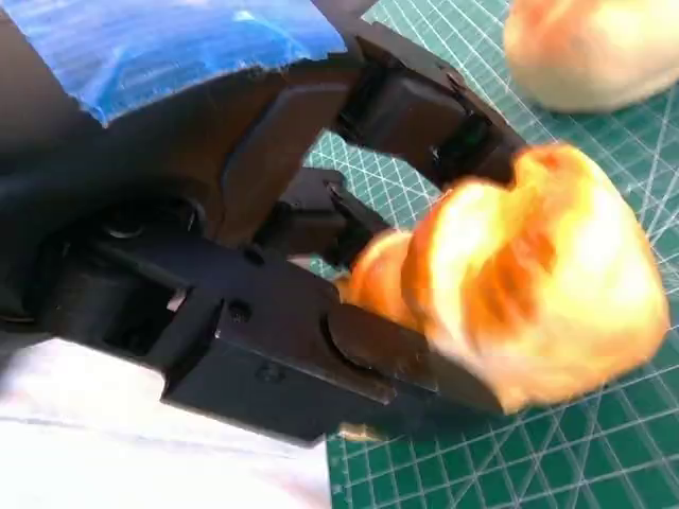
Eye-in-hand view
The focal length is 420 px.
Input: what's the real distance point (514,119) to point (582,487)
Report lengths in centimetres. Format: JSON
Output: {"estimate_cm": 14.8}
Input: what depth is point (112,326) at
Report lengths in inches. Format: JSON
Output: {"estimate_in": 2.5}
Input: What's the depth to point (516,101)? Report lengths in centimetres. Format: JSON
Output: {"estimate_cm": 19.3}
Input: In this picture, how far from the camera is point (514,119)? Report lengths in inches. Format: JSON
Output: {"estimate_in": 7.4}
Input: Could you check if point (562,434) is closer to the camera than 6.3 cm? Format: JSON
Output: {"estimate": false}
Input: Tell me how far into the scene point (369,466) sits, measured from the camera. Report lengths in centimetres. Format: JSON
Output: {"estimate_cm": 14.9}
